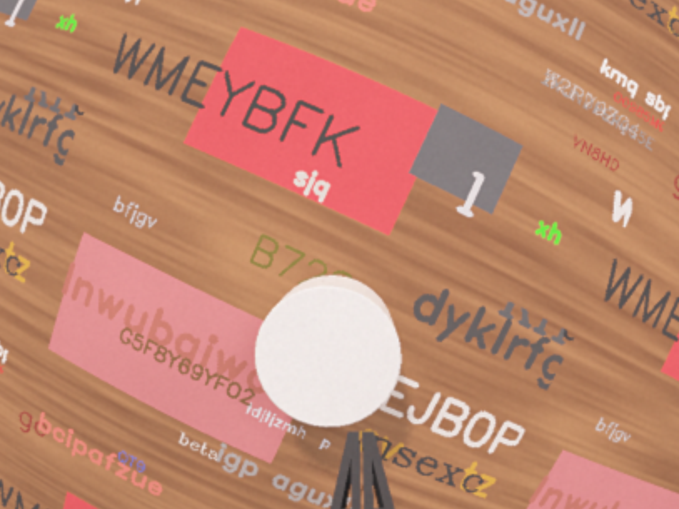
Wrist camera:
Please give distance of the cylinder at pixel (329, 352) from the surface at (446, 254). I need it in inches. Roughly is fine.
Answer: Somewhere around 2 in.
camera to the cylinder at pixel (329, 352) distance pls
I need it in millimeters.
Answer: 138 mm from the camera.
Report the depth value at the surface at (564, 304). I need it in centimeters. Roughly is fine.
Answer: Depth: 16 cm.
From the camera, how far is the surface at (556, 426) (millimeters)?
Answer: It's 165 mm away.
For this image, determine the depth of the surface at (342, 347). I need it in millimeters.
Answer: Roughly 138 mm.
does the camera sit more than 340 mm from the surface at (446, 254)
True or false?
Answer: False
